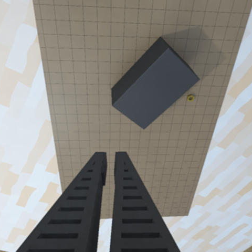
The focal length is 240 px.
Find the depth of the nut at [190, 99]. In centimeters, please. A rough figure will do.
37

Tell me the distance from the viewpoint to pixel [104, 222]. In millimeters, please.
542

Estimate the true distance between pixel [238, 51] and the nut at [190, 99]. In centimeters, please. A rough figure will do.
9

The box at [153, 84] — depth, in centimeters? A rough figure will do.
30

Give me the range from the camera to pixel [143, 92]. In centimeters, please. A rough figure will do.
30

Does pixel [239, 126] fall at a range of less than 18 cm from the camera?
no

